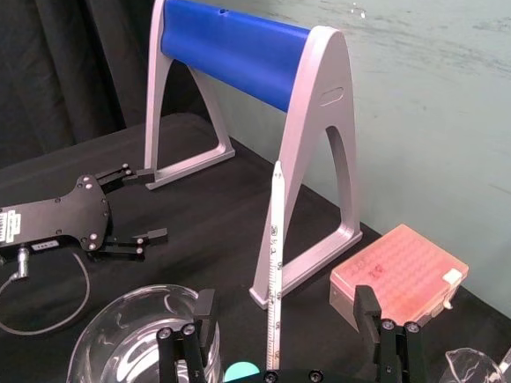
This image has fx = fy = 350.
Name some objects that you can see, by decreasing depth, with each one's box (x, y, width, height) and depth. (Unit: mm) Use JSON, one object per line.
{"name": "red plastic box", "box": [330, 225, 139, 103], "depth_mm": 338}
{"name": "clear glass bowl", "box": [67, 285, 154, 98], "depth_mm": 261}

